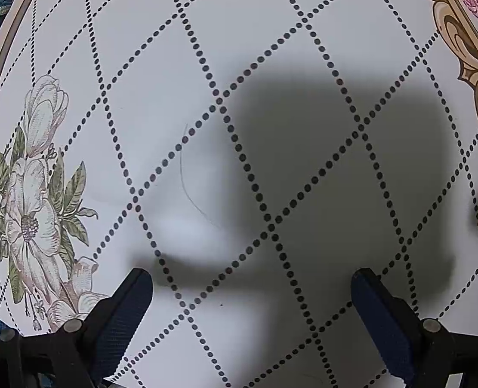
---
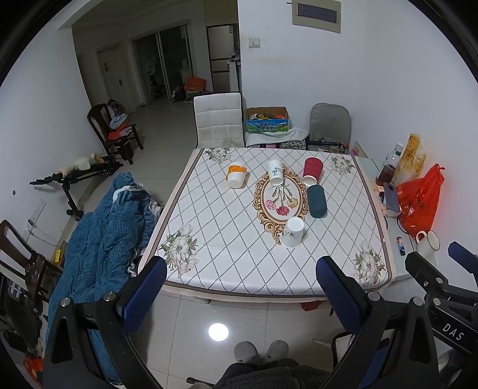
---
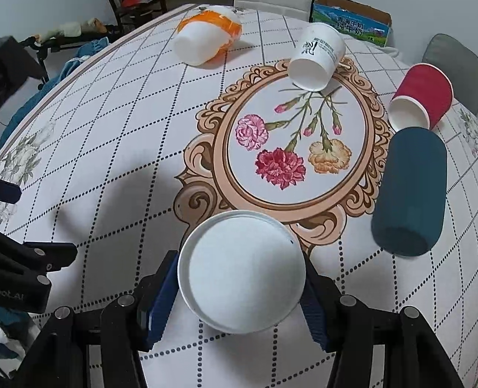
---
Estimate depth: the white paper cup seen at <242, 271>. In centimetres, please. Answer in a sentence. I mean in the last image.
The depth is 8.6 cm.
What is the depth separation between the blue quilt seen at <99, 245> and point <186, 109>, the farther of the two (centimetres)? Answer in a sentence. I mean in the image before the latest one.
That's about 247.8 cm.
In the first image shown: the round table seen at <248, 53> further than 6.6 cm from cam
Yes
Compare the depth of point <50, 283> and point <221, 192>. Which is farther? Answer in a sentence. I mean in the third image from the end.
The more distant is point <50, 283>.
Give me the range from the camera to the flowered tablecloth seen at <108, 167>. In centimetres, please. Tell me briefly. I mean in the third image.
Close to 22.2 cm.
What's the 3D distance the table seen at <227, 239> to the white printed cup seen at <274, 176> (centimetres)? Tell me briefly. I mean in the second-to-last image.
31.7 cm
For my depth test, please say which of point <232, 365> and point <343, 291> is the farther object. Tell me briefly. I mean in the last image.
Looks like point <343, 291>.
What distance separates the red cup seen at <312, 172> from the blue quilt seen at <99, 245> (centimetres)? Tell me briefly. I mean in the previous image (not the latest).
About 134.6 cm, straight-line.
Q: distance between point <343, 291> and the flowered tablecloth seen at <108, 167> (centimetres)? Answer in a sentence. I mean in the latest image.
It's about 26.3 cm.
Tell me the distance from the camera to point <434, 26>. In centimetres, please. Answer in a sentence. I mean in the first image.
It's about 11.3 cm away.
